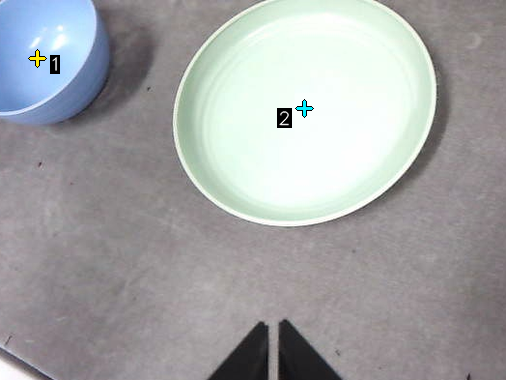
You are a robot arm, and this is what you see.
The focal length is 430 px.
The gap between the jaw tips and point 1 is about 44 cm.
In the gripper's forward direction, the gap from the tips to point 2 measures 27 cm.
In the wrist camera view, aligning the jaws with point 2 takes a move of 3 cm to the right and 4 cm up.
